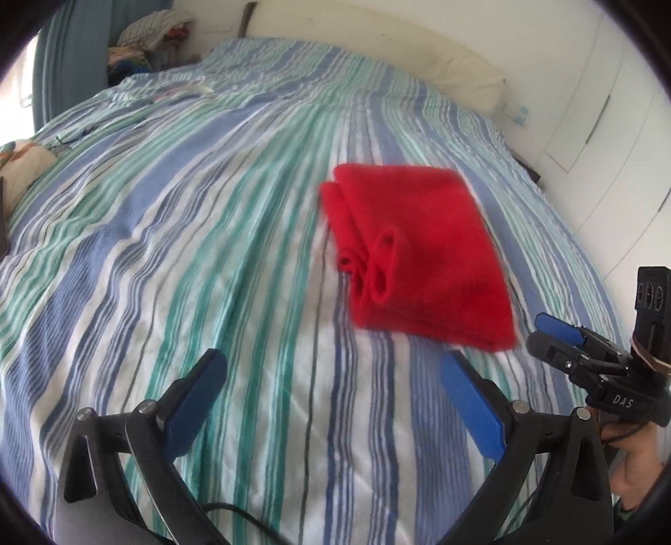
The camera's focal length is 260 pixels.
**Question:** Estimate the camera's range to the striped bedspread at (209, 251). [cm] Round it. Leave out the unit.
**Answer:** 19

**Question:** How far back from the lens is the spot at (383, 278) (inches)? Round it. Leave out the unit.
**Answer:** 8

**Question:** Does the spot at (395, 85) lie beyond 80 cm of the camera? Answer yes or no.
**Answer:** yes

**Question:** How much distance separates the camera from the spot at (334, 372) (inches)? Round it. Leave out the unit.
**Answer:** 6

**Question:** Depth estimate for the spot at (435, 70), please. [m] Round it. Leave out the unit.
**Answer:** 1.03

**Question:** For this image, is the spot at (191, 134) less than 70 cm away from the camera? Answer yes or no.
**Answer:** yes

